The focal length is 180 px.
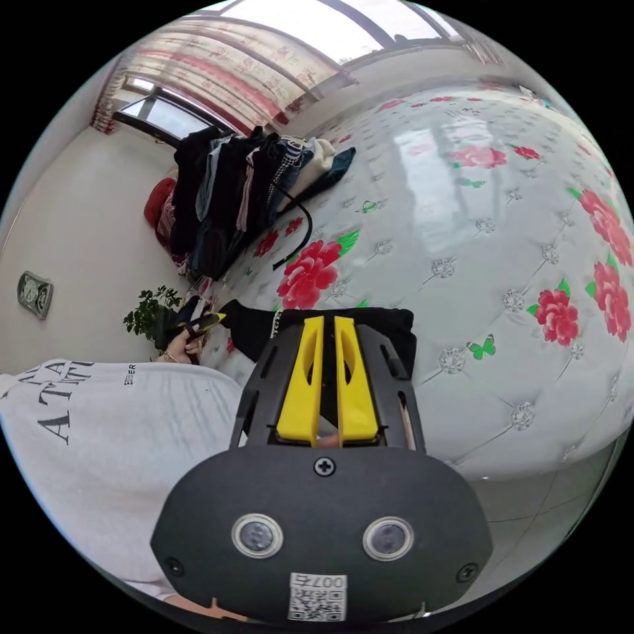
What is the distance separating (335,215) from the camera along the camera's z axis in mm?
488

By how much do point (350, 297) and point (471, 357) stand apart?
231 millimetres

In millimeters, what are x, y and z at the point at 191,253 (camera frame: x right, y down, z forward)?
(-691, -378, 838)

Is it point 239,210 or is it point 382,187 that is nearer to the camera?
point 382,187

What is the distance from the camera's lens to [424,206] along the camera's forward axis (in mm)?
305

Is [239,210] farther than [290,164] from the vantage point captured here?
Yes

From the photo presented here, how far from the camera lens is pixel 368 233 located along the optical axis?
379 millimetres

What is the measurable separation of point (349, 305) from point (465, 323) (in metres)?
0.20

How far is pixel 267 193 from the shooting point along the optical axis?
1.991ft

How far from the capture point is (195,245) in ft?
2.63

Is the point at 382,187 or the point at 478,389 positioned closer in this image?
the point at 478,389

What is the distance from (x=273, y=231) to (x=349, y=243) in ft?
1.57

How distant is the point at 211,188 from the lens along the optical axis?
1.662ft

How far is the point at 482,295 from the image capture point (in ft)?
0.66

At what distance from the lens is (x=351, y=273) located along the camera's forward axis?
37.0 centimetres

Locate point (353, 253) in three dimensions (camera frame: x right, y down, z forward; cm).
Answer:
(7.9, -15.1, 38.5)

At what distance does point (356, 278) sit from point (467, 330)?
0.735 ft
